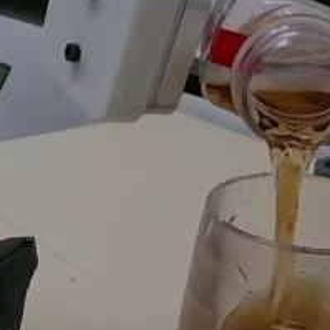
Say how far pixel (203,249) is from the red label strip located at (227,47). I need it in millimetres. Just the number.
60
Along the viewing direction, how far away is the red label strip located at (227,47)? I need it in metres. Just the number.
0.192
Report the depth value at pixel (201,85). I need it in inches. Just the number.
8.1
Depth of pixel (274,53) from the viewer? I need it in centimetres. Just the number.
18.1
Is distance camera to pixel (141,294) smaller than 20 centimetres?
no
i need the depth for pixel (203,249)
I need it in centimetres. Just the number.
19.1
